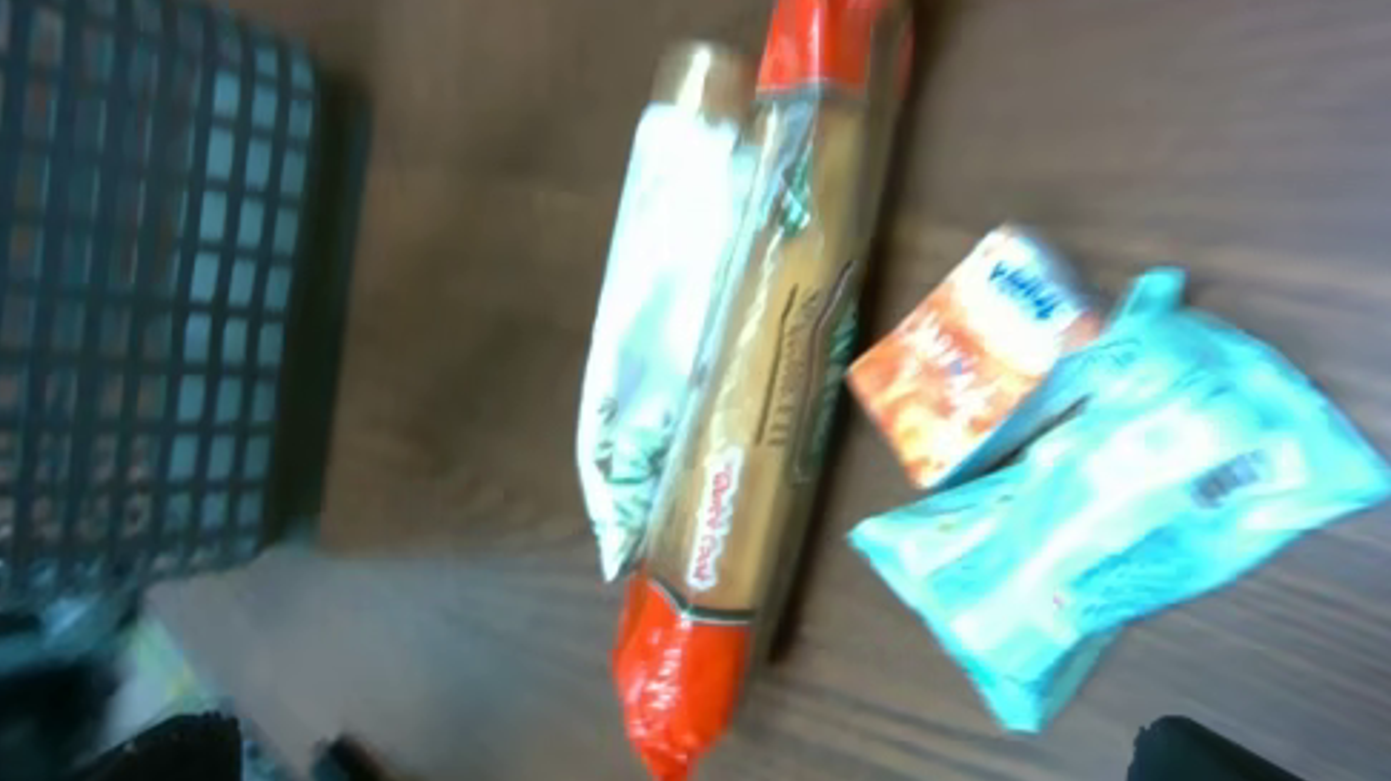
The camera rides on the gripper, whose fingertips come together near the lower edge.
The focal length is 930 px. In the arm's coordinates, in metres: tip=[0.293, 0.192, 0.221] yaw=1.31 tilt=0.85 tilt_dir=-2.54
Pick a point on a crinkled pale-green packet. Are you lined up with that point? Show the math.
Crinkled pale-green packet: pixel (1206, 459)
Where the gripper would land if lowered straight down: (1201, 604)
Gap right in the image ≈ 0.008 m
Gap up in the image ≈ 0.040 m
Image right, in the arm's axes = (cos(yaw), sin(yaw)) = (cos(1.31), sin(1.31)) = (0.258, 0.966)
Image up, in the arm's axes = (-sin(yaw), cos(yaw)) = (-0.966, 0.258)
Move = gap right × image right + gap up × image up = 0.008 × (0.258, 0.966) + 0.040 × (-0.966, 0.258) = (-0.037, 0.018) m
New position = tip + move = (0.293, 0.192) + (-0.037, 0.018) = (0.256, 0.210) m
Distance to move = √((-0.037)² + 0.018²) = 0.041 m
Lined up (within 0.02 m)? 0.041 ≥ 0.02, so no
